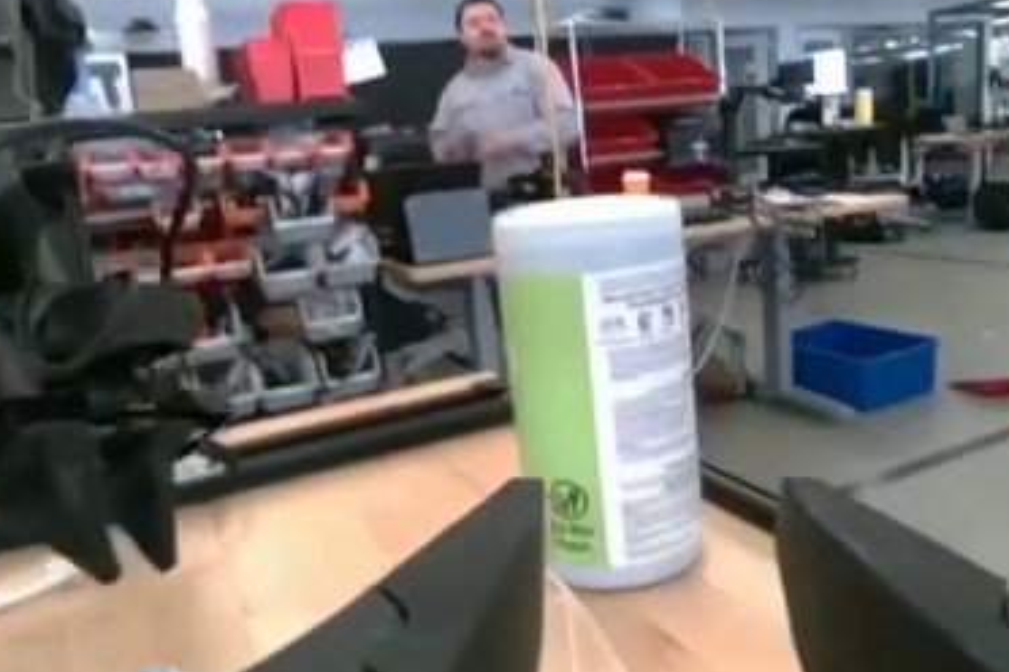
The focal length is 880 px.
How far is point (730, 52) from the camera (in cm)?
537.6
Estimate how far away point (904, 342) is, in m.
3.23
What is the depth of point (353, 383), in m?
2.38
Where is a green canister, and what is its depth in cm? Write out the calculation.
Location: (606, 386)
Opposite edges: (513, 402), (691, 385)
Span in the image = √((691 − 513)² + (402 − 385)²) = 179 px
True span ≈ 9.9 cm
Depth = focal length × true span / span in the image = 880 × 9.9 / 179 = 48.7 cm
